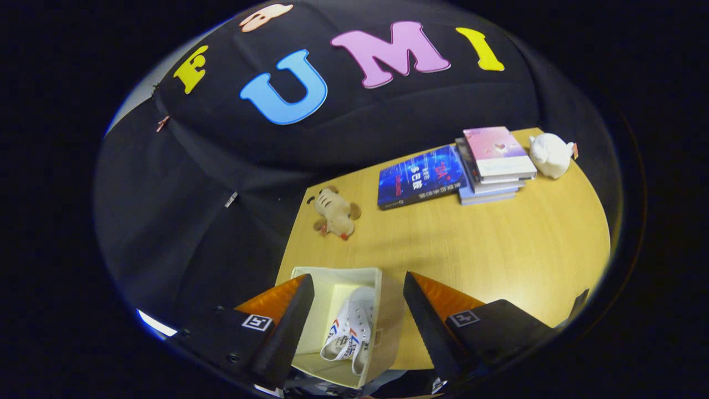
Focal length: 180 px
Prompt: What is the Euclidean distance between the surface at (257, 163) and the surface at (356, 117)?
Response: Somewhere around 58.7 cm.

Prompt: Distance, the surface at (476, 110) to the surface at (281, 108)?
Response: Just about 79.4 cm.

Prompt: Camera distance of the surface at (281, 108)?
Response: Its depth is about 58.6 cm.

